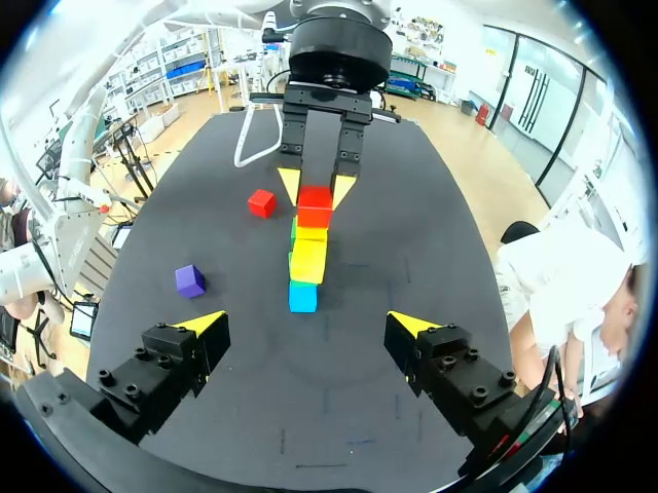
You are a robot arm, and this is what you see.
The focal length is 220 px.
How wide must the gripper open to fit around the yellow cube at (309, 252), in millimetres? approx. 31 millimetres
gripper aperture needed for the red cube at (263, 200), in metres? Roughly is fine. approx. 0.04 metres
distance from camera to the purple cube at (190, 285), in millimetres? approx. 232 millimetres
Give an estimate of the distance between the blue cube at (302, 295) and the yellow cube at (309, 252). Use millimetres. approx. 62 millimetres
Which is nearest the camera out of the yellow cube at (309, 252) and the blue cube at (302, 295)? the yellow cube
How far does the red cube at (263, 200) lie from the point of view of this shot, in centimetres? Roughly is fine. approx. 32 centimetres
